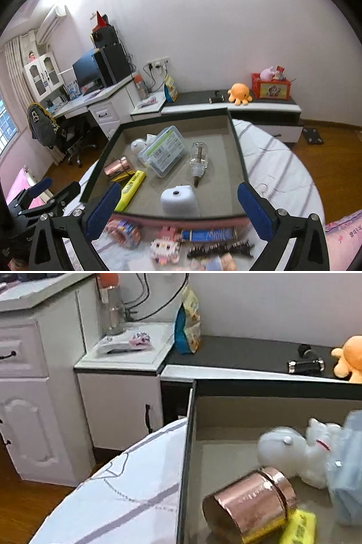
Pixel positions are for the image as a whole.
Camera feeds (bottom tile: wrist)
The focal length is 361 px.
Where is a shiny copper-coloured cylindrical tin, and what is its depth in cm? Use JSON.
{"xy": [250, 507], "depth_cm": 23.1}
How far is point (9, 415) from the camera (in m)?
1.053
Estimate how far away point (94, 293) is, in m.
1.157
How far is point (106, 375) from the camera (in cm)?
110.3
